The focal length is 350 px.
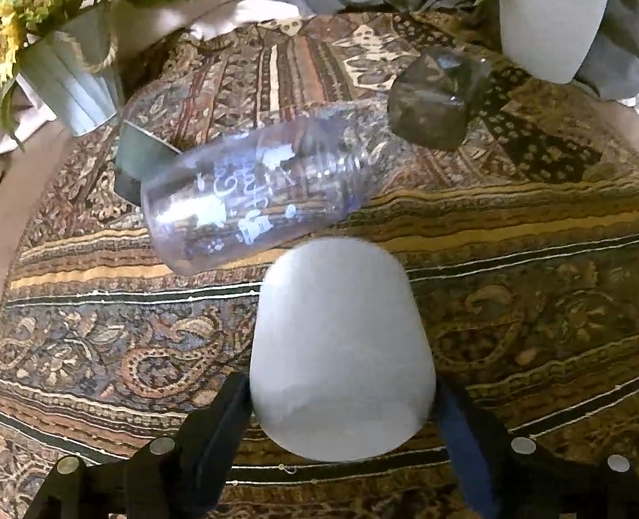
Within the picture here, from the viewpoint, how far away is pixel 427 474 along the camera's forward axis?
13.2cm

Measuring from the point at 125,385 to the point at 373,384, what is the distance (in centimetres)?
15.5

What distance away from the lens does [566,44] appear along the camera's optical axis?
11.08 inches

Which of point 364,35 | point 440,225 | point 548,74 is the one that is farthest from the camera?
point 364,35

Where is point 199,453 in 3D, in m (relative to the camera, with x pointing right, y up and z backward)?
(-0.030, -0.046, -0.072)

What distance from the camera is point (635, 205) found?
0.202m

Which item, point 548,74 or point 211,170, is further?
point 548,74

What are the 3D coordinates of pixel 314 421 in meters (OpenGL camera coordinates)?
(-0.002, -0.050, -0.100)

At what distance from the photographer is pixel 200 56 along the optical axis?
0.463 m

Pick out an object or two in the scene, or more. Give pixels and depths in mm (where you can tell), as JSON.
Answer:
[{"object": "white plant pot", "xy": [550, 22]}, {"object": "plain white cup", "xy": [338, 351], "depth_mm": 103}, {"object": "dark glass", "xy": [436, 96]}, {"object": "sunflower vase", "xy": [63, 68]}, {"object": "clear plastic jar", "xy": [255, 198]}, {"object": "patterned cloth", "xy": [544, 271], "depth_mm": 182}]

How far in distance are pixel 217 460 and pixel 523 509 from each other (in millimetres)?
74

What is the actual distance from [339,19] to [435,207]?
1.246ft

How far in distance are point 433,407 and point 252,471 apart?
96mm

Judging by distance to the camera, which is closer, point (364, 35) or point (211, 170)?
point (211, 170)

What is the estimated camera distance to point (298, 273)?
0.121 metres

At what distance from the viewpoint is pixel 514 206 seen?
0.699ft

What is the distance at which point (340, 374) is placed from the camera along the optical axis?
100mm

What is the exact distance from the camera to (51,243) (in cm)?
25.7
